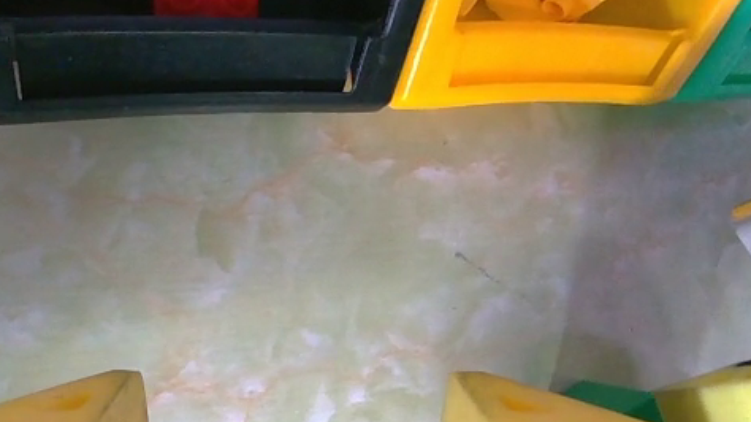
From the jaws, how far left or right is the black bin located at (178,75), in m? That's 0.031 metres to the left.
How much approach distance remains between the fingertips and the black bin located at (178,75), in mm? 83 millimetres from the fingertips.
